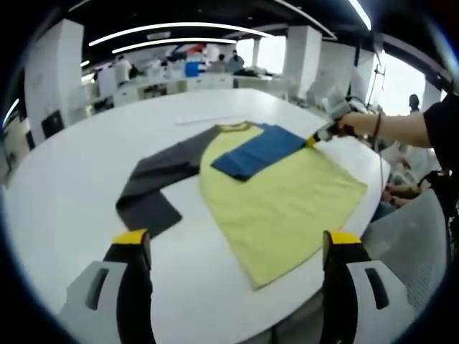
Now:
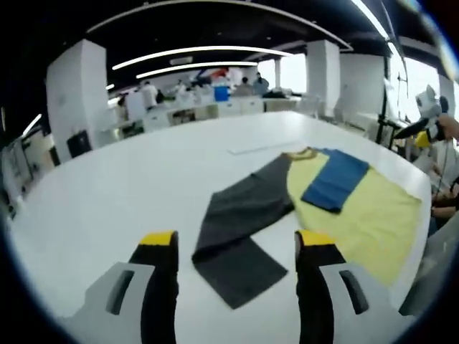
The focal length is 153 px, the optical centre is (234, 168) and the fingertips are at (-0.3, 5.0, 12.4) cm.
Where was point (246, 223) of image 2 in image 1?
[158, 180]
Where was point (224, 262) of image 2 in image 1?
[136, 208]
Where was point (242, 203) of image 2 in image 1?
[159, 165]
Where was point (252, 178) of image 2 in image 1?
[177, 146]
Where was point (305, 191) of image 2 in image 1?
[218, 158]
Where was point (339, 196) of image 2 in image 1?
[252, 166]
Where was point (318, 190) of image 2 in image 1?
[232, 159]
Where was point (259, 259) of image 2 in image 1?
[161, 207]
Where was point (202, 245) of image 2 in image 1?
[124, 196]
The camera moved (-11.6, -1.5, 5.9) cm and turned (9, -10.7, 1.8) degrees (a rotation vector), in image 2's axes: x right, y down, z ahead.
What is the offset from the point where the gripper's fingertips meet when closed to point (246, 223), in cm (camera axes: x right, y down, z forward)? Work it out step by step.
Match in image 1: (158, 180)
Lens distortion: too large to triangulate
Depth ≈ 23.5 cm
Right of the camera ≈ 1.9 cm
Down from the camera ≈ 9.0 cm
Offset = (right, down, depth) − fingertips = (1.9, 9.0, 23.5) − (-0.3, 5.0, 12.4) = (2.2, 4.0, 11.1) cm
Between the fingers? no
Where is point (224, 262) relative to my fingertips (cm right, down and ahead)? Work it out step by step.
Match in image 1: (136, 208)
Lens distortion: too large to triangulate
Depth ≈ 17.8 cm
Right of the camera ≈ -1.5 cm
Down from the camera ≈ 12.8 cm
Offset = (right, down, depth) − fingertips = (-1.5, 12.8, 17.8) − (-0.3, 5.0, 12.4) = (-1.2, 7.8, 5.4) cm
Between the fingers? no
